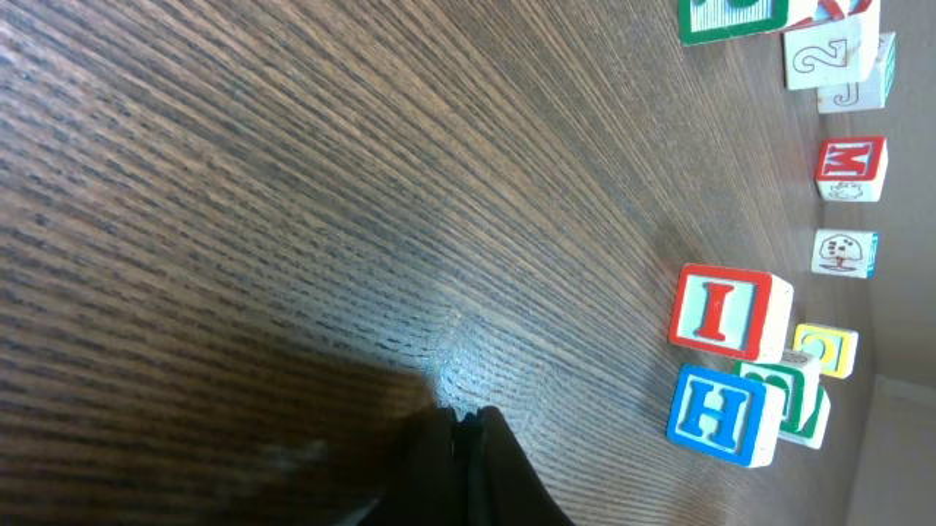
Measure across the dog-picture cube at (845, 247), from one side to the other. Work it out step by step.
Physical span ≈ 2.8 cm
Edges: (842, 274), (847, 231)
Span in pixels = sqrt((847 - 842)^2 + (274 - 231)^2) = 43 px
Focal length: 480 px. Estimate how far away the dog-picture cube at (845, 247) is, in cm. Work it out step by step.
Distance = focal length * physical span / span in pixels = 480 * 2.8 / 43 = 31.3 cm
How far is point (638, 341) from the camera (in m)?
0.15
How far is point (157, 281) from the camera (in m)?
0.06
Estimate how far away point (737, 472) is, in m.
0.26
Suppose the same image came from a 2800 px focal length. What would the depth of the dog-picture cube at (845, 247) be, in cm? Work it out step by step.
Distance = focal length * physical span / span in pixels = 2800 * 2.8 / 43 = 182.3 cm
